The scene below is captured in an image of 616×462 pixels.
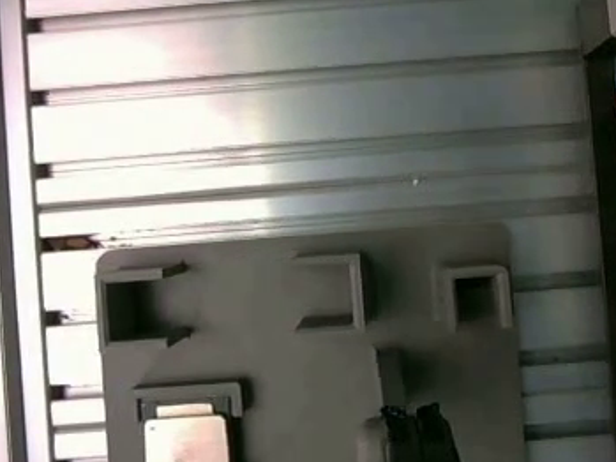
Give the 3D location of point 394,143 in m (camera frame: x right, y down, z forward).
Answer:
(0.046, -0.047, 0.370)

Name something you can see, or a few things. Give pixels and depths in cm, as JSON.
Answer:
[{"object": "cpu", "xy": [187, 448], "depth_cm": 36.2}, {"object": "grey fixture plate", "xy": [306, 374], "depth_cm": 37.0}]

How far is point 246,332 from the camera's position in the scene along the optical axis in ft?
1.22

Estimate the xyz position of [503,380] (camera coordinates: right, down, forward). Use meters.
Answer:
(0.103, 0.078, 0.363)

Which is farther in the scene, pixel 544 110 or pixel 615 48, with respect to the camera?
pixel 544 110

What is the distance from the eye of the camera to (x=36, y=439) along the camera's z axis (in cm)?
39.0

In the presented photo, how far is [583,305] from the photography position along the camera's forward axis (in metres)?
0.36

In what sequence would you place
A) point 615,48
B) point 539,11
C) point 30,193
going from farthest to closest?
point 30,193, point 539,11, point 615,48

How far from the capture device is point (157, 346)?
0.34 metres

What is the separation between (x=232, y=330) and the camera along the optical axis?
373 millimetres

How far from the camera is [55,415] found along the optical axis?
1.276 ft

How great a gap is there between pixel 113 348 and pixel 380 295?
0.13m

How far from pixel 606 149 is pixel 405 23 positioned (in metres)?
0.12

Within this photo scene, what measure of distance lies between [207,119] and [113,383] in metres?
0.15

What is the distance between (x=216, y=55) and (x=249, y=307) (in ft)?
0.45

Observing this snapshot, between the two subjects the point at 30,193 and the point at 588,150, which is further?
the point at 30,193

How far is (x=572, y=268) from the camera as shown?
36.3cm

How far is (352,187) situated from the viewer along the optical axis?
372mm
